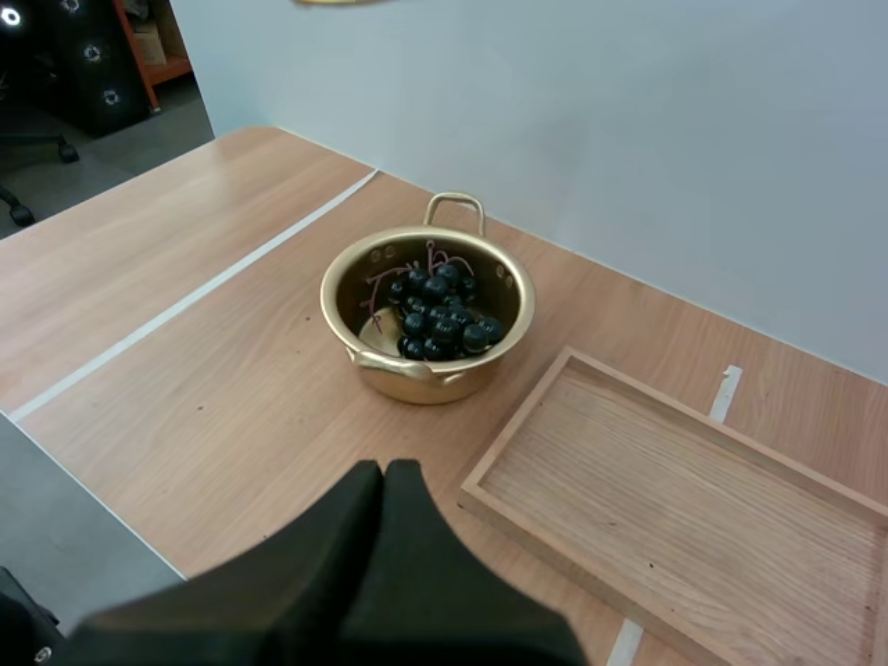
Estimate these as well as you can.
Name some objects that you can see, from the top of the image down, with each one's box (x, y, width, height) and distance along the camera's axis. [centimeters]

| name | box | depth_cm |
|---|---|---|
| cardboard box | [133, 21, 33, 44] | 208.0 |
| orange shelf | [146, 56, 45, 30] | 220.4 |
| black office chair | [0, 133, 79, 95] | 164.9 |
| gold metal pot | [321, 193, 215, 212] | 45.2 |
| wooden tray | [461, 350, 427, 316] | 35.4 |

